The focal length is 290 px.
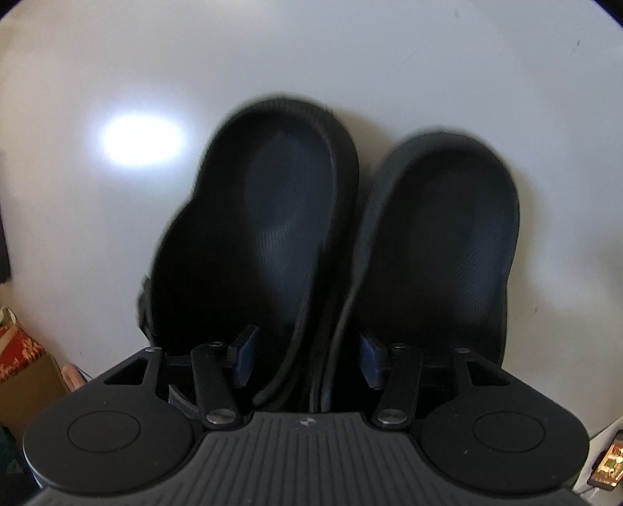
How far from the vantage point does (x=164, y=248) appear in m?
0.14

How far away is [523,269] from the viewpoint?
0.599 ft

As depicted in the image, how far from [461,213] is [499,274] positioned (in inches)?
1.50

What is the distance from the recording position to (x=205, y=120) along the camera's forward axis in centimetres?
19.5

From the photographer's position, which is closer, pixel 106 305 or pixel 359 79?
pixel 359 79

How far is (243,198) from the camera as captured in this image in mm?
152

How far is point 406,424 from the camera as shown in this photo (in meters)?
0.05

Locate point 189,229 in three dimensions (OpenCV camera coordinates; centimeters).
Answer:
(-6.4, -1.9, 14.6)

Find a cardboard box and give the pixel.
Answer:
(25, 373)

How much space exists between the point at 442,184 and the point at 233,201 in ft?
0.36

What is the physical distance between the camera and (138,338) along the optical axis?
288 mm

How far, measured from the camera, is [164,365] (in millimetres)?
79

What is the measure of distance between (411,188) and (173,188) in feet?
0.62

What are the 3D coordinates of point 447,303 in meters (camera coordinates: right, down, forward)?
(0.072, 0.021, 0.137)

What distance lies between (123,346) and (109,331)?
0.03 metres

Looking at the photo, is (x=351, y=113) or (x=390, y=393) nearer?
(x=390, y=393)

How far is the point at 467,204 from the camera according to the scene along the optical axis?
128mm

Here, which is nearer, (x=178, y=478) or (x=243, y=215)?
(x=178, y=478)
